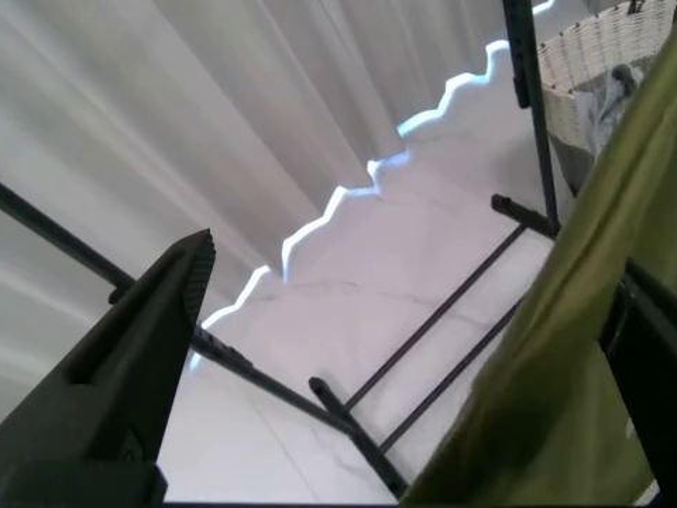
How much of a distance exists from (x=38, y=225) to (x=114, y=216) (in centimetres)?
72.7

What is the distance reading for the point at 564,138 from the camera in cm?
89.4

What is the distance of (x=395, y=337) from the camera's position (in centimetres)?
121.6

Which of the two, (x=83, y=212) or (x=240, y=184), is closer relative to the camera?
(x=83, y=212)

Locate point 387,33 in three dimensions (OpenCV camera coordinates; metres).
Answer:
(0.148, -0.664, 1.374)

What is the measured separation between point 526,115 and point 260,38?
0.851 meters

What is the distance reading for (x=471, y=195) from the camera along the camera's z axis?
4.486 feet

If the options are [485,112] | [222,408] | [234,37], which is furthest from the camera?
[485,112]

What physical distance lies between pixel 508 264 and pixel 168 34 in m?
0.991

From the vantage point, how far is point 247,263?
4.921 ft

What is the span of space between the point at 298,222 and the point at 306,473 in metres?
0.771

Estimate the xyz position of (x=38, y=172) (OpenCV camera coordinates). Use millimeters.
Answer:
(-667, -181, 1035)

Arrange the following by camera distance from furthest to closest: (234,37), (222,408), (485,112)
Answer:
(485,112), (222,408), (234,37)

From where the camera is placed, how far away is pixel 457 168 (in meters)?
1.446

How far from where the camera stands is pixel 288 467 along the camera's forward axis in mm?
1142

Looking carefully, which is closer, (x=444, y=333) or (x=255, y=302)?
(x=444, y=333)

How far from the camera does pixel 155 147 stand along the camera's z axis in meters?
1.148

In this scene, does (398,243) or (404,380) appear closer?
(404,380)

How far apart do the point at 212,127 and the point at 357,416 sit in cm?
83.2

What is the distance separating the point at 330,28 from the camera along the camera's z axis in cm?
124.7

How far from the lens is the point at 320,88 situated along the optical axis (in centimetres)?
131.6

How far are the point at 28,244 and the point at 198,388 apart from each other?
0.615m

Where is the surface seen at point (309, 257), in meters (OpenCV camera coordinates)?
(-0.092, 0.012, 1.512)
